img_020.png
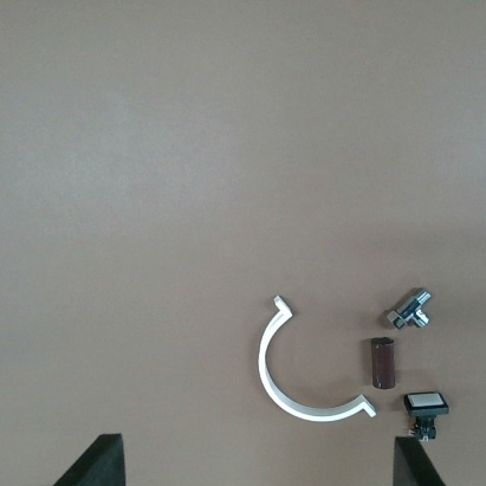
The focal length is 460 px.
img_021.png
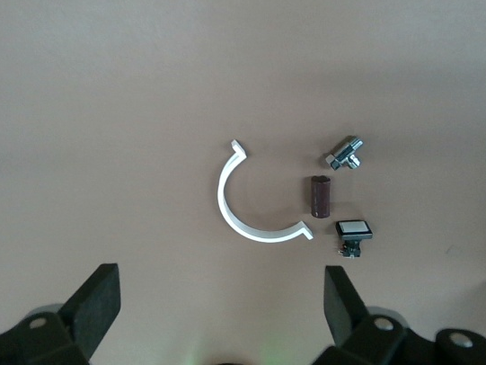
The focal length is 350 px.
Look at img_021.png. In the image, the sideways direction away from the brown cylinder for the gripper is left.
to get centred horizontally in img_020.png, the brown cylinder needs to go left.
